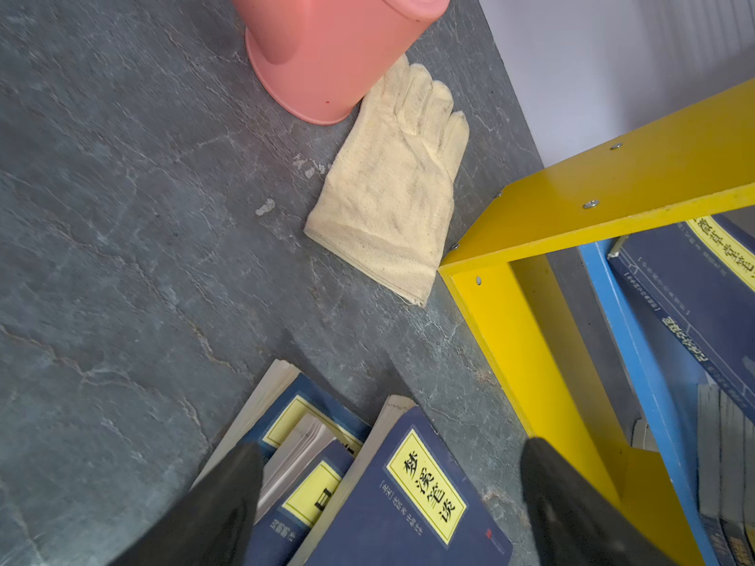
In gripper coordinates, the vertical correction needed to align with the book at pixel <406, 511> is 151mm down.
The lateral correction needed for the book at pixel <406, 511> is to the right.
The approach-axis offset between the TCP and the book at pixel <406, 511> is 71mm.
